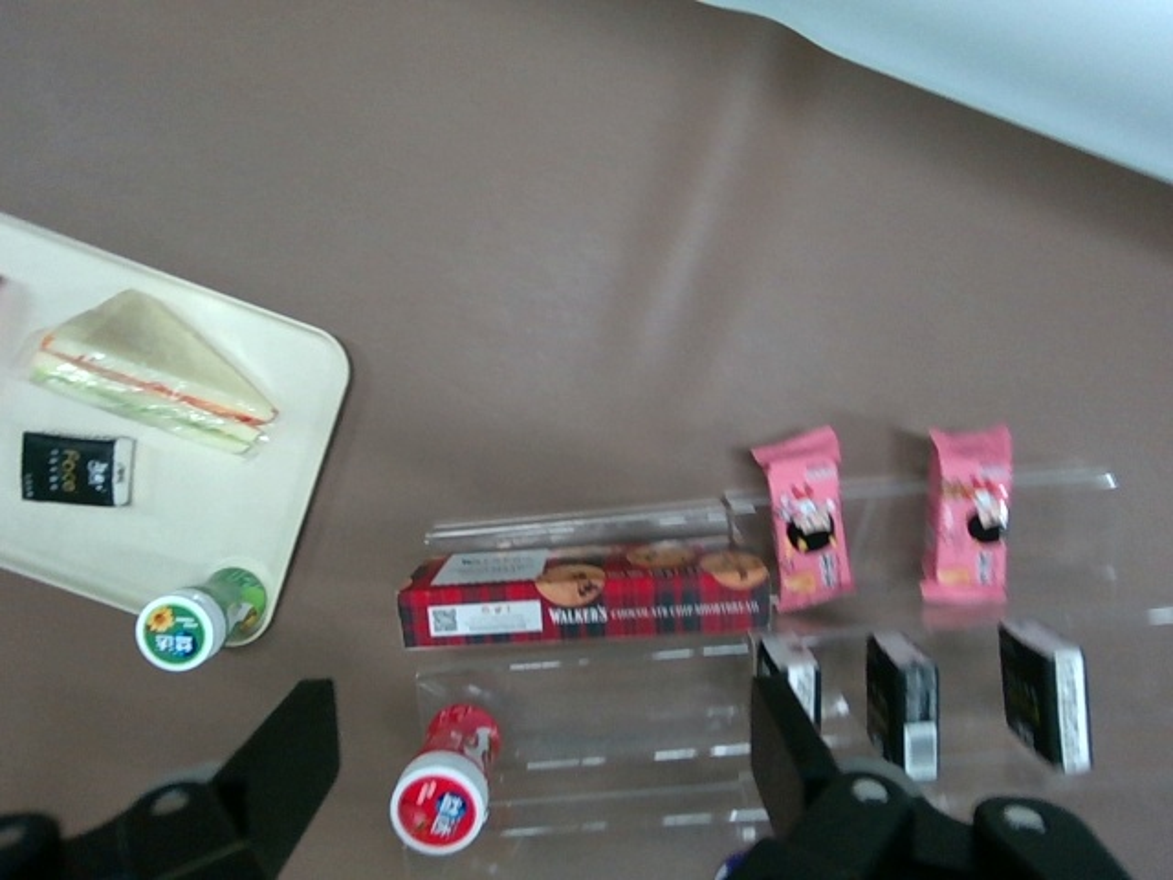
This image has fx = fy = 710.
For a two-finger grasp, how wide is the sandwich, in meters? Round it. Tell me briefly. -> Roughly 0.09 m.
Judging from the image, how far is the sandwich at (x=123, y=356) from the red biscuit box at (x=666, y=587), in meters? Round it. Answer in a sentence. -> My estimate is 0.45 m.
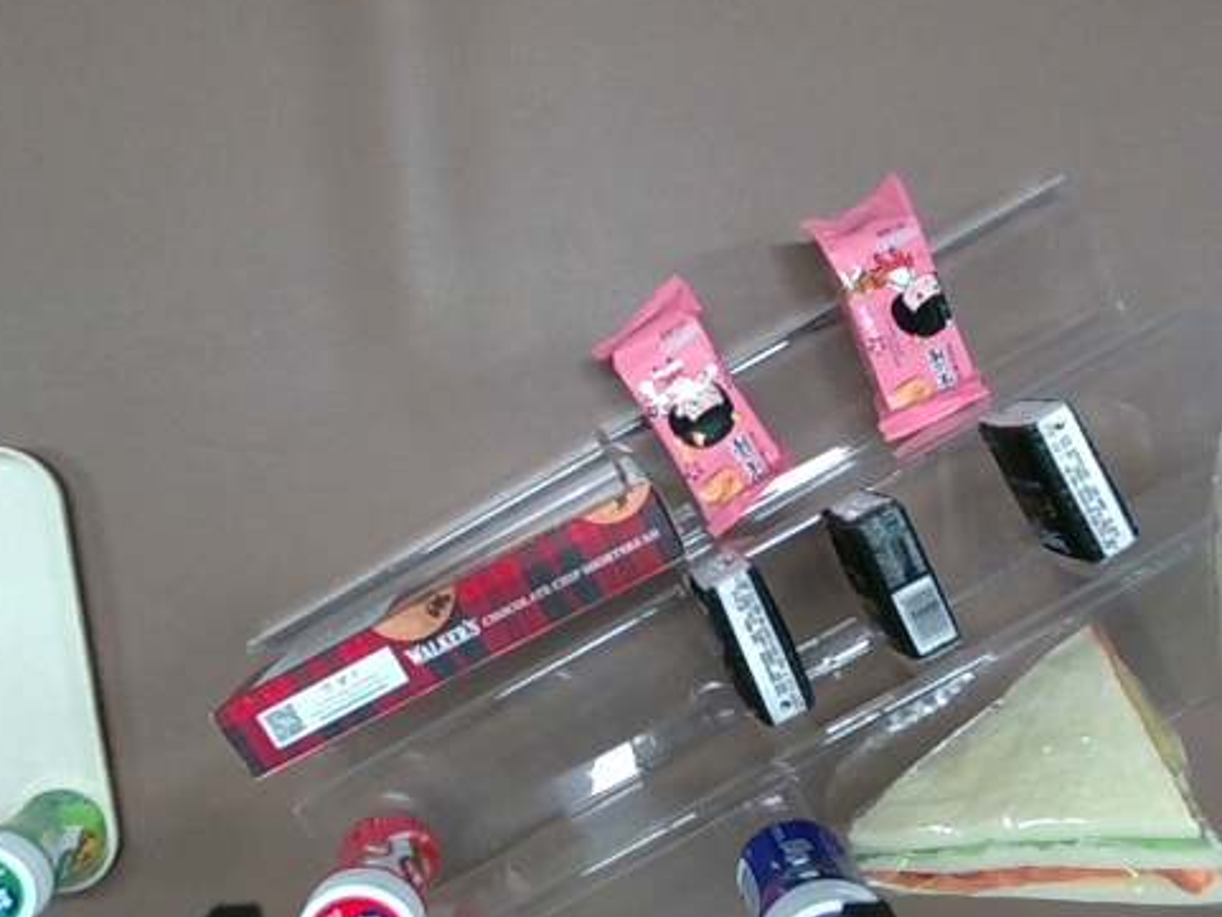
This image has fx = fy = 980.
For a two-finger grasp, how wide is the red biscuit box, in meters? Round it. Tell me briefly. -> Roughly 0.04 m.
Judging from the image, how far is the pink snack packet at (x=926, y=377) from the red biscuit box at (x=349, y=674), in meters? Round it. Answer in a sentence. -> My estimate is 0.33 m.
